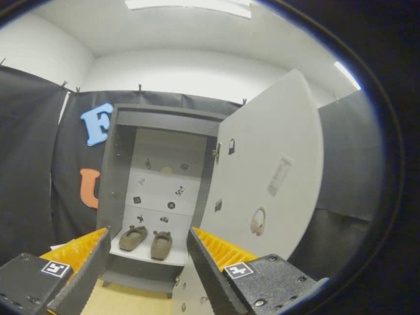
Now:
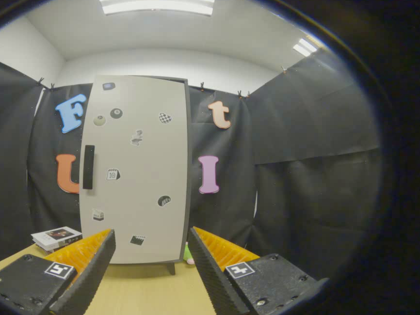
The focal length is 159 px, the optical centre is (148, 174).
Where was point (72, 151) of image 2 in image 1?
[96, 166]
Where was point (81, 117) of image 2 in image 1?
[107, 130]
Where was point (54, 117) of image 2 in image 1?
[79, 126]
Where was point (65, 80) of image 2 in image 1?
[92, 83]
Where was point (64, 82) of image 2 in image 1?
[91, 86]
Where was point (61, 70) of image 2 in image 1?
[89, 71]
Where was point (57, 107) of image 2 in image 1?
[82, 116]
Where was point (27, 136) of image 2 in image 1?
[50, 146]
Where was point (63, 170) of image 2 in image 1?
[86, 185]
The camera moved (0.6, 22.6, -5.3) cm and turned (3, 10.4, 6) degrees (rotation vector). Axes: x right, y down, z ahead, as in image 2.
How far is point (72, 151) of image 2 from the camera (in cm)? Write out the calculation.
Match in image 1: (96, 166)
Lens distortion: too large to triangulate
Depth by eye ≈ 100.1 cm
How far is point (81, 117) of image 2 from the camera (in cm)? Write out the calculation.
Match in image 1: (107, 130)
Lens distortion: too large to triangulate
Depth by eye ≈ 100.6 cm
